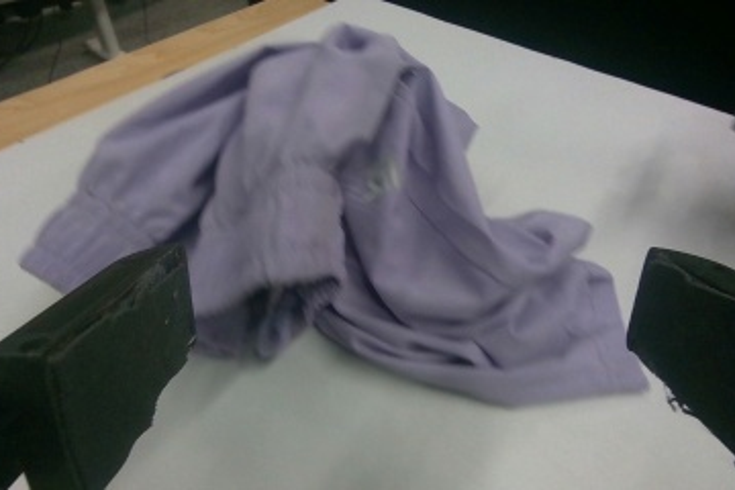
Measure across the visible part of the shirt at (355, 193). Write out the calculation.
True size: about 13.8 cm
Endpoints: (331, 339), (382, 35)
Size in pixels = sqrt((382 - 331)^2 + (339 - 35)^2) = 308 px
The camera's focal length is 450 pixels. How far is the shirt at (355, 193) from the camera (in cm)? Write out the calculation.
Depth = focal length * true size / size in pixels = 450 * 13.8 / 308 = 20.2 cm
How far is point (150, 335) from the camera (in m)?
0.07
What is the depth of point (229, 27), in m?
0.50
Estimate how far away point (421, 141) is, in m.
0.21
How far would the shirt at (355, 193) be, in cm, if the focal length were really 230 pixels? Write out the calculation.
Depth = focal length * true size / size in pixels = 230 * 13.8 / 308 = 10.3 cm
